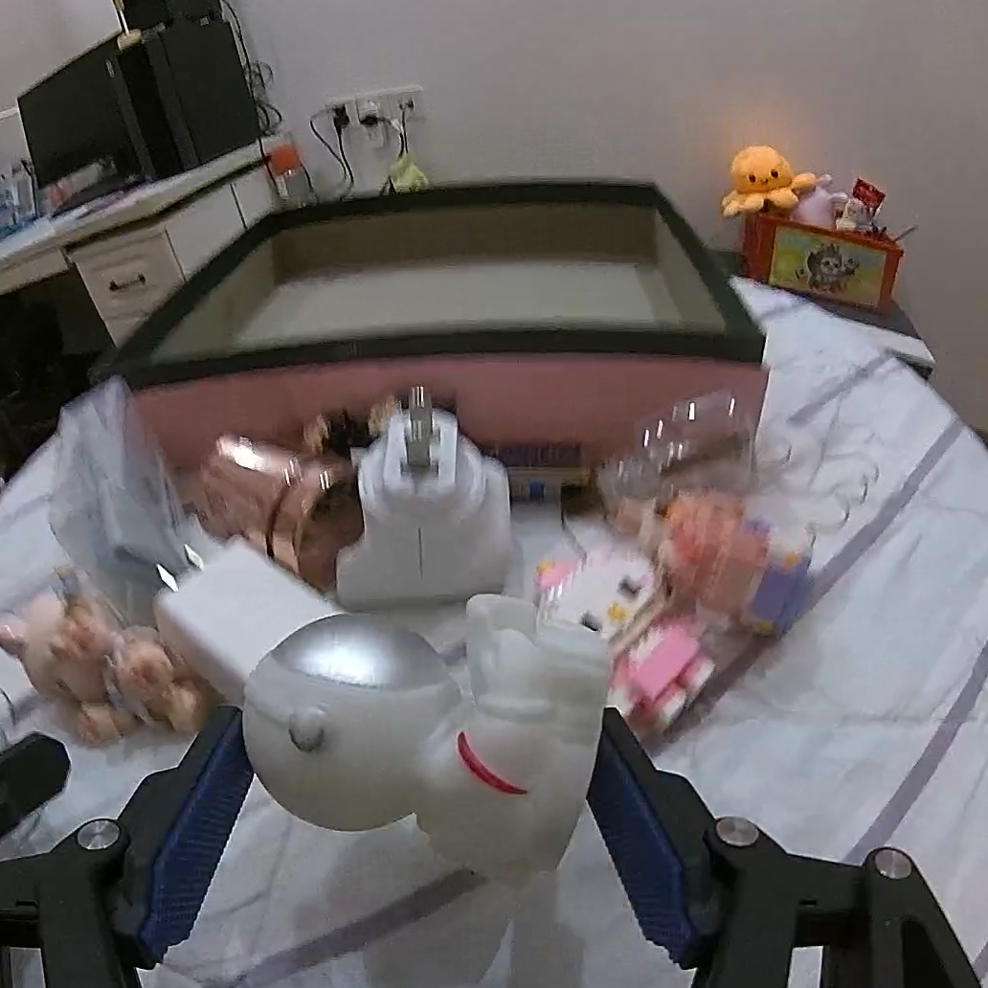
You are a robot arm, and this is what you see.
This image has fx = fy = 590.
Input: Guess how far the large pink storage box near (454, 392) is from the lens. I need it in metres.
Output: In camera coordinates, the large pink storage box near (454, 392) has a depth of 0.208 m.
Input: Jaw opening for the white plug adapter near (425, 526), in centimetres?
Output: The physical width of the white plug adapter near (425, 526) comes out to 4.6 cm.
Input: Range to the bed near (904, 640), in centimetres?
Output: Seen from the camera, the bed near (904, 640) lies at a depth of 14.4 cm.
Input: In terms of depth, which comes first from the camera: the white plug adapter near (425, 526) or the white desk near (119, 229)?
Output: Out of the white plug adapter near (425, 526) and the white desk near (119, 229), closest to the camera is the white plug adapter.
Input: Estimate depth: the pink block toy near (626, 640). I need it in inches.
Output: In camera coordinates, the pink block toy near (626, 640) has a depth of 5.9 in.
